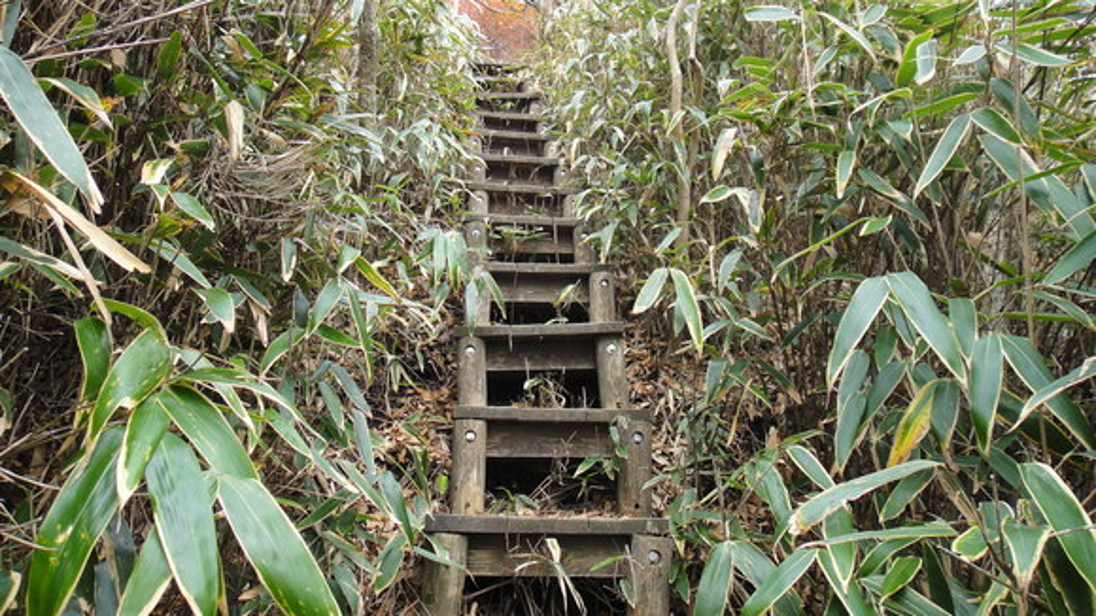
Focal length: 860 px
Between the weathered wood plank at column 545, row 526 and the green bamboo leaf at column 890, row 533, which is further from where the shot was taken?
The weathered wood plank.
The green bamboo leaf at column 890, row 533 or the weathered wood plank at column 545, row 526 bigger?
The weathered wood plank.
